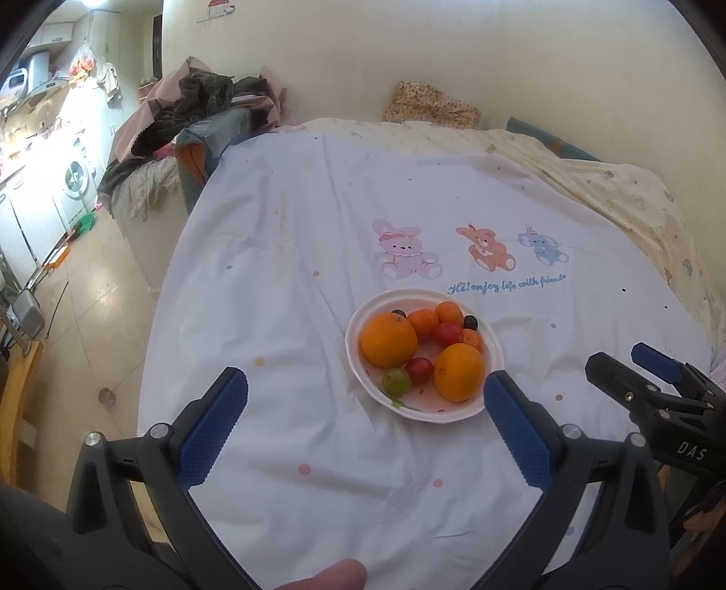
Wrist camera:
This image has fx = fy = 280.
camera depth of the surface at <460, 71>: 129.9 cm
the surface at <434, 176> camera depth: 72.5 cm
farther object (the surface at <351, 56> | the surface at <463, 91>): the surface at <463, 91>
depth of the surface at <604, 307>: 39.7 cm
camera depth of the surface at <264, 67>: 103.5 cm
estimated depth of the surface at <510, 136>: 112.1 cm
